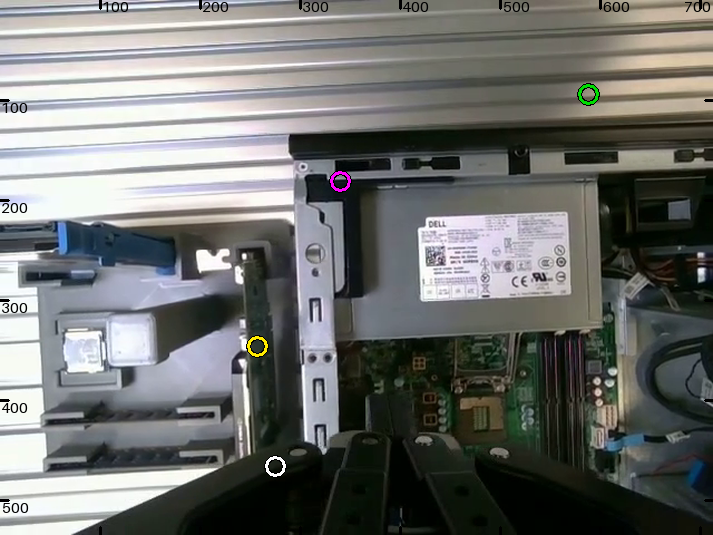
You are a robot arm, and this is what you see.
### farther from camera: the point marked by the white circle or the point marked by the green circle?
the point marked by the green circle

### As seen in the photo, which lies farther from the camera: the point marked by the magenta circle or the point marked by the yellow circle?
the point marked by the yellow circle

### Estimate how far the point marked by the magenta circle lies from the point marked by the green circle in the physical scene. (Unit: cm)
28.8cm

